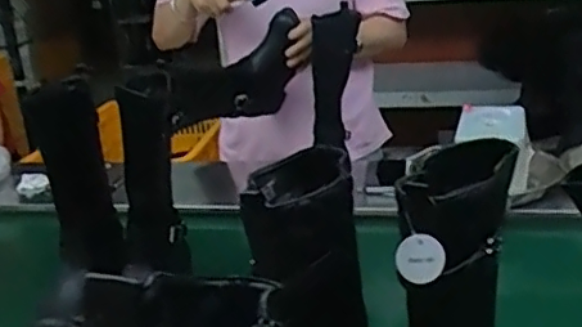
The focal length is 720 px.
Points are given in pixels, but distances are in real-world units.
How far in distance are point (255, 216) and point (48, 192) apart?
106.1 cm

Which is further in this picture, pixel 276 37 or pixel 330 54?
pixel 276 37

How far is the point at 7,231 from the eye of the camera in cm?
141.4

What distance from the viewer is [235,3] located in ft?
4.507

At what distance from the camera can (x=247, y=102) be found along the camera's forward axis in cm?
134.9

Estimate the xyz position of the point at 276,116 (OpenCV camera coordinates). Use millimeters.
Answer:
(-28, -92, 1422)

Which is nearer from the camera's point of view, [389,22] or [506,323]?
[506,323]

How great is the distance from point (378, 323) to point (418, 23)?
4.757 ft

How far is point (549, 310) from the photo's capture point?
1234 mm

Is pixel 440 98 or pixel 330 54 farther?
pixel 440 98

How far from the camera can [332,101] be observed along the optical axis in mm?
1245

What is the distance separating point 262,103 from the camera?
1.387m

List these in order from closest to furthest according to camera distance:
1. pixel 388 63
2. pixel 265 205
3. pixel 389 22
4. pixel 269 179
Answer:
pixel 265 205 → pixel 269 179 → pixel 389 22 → pixel 388 63

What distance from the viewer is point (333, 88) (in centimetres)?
123.8

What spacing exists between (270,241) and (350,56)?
0.779 meters

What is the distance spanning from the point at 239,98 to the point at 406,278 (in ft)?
2.922

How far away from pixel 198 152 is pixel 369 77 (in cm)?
42.4

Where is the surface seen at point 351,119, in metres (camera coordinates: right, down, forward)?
(0.124, -0.091, 1.487)

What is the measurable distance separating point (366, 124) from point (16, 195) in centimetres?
74.2

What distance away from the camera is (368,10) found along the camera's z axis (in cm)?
149.6

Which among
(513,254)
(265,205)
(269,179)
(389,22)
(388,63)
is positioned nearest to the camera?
(265,205)

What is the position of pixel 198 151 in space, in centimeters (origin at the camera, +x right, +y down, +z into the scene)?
(-21.0, -2.8, 163.9)

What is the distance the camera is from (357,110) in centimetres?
150.2
